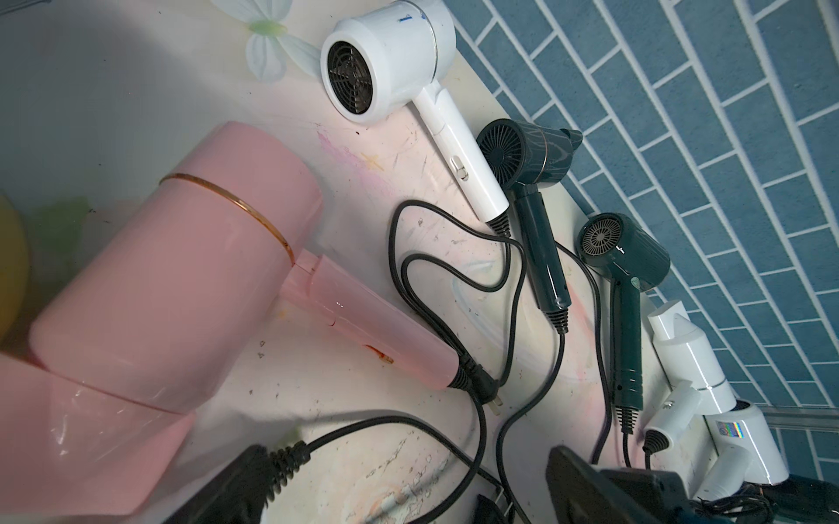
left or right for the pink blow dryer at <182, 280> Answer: Left
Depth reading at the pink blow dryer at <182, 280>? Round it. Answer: 12 cm
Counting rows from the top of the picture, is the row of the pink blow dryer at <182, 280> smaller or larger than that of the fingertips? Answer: Smaller
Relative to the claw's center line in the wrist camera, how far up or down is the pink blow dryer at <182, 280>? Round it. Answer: 4 cm up
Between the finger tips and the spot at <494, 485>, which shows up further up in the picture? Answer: The finger tips
